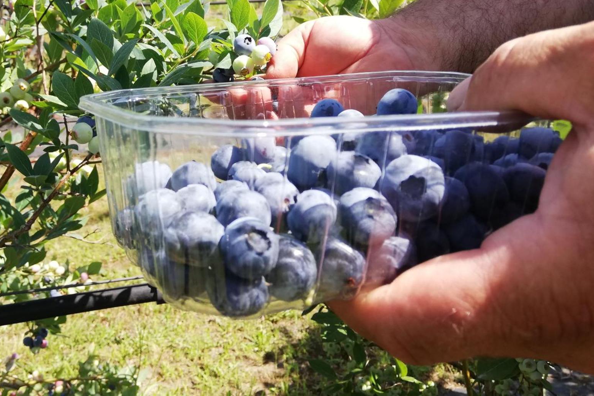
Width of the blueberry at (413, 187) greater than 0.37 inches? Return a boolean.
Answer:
true
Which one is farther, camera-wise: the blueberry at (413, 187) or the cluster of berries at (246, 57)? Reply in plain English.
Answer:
The cluster of berries.
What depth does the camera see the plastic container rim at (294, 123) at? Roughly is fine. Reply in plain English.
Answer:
It's 12 inches away.
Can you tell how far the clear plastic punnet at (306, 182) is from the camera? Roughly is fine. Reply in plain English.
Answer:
Around 13 inches.
